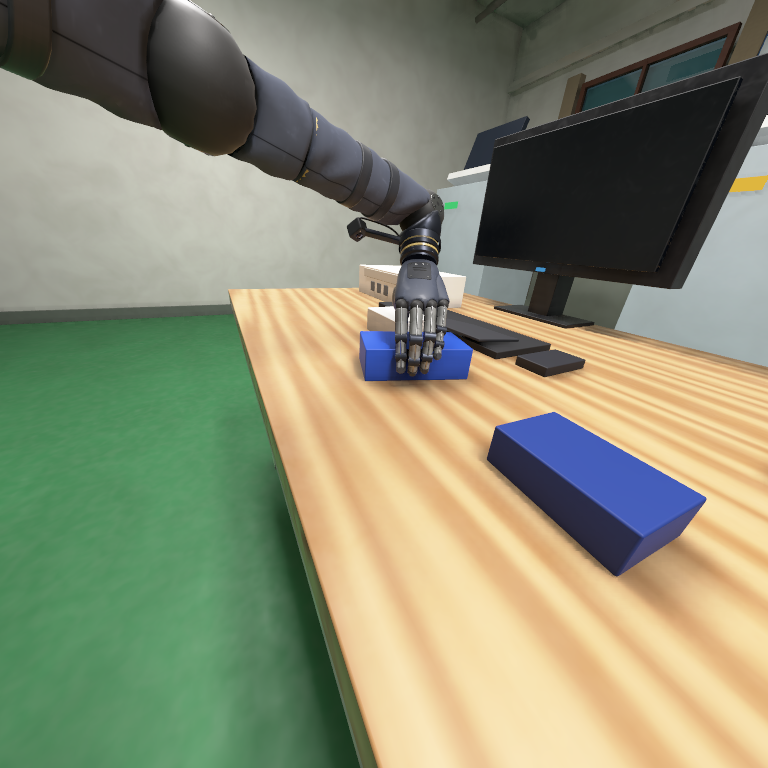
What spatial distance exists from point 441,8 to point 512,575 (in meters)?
5.616

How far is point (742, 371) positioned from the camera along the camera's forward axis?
0.565 m

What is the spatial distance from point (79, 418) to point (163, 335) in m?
1.507

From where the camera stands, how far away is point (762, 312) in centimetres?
124.3

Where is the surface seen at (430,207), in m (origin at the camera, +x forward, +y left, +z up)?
(0.433, -0.069, 0.263)

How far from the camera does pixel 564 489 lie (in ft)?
0.687

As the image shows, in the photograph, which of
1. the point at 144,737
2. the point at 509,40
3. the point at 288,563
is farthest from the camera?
the point at 509,40

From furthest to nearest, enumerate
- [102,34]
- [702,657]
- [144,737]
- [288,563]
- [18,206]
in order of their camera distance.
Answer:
[18,206], [288,563], [144,737], [102,34], [702,657]

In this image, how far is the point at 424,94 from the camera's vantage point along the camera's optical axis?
3.712 m

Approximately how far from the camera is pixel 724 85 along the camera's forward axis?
1.649ft

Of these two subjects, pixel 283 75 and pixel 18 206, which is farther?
pixel 283 75

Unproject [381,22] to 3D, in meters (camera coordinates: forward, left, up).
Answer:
(3.221, 0.028, 4.009)

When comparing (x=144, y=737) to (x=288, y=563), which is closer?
(x=144, y=737)

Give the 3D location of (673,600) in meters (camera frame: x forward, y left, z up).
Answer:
(0.175, -0.175, -0.131)

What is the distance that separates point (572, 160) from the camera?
724 mm

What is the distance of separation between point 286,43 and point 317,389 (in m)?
4.387

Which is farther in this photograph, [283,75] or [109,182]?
[283,75]

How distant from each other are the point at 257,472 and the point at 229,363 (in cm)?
134.5

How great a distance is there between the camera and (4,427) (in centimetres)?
143.4

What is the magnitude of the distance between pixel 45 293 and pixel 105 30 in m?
4.218

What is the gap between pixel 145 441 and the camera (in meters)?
1.404

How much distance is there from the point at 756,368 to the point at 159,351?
10.571 feet

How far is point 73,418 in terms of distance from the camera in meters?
1.533
